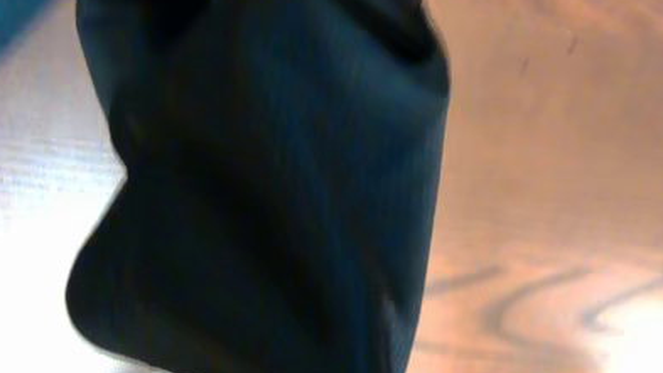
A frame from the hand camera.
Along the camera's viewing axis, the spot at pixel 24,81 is 0.287 m out.
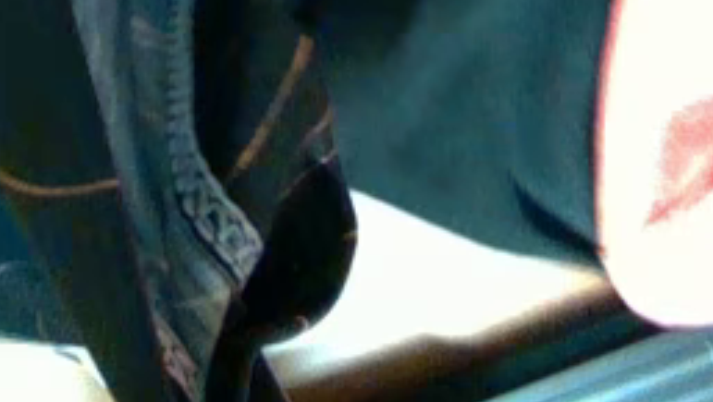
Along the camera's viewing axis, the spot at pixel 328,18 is 0.209 m out.
